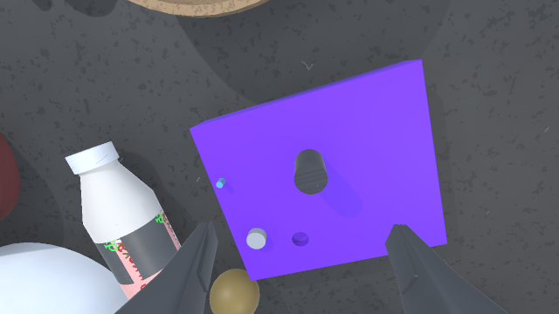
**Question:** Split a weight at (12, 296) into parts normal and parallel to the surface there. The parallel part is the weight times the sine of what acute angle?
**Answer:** 83°

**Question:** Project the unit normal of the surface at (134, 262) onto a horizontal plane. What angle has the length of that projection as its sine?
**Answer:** 21°

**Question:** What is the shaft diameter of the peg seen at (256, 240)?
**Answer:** 1.4 cm

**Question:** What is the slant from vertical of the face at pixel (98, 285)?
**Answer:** 11°

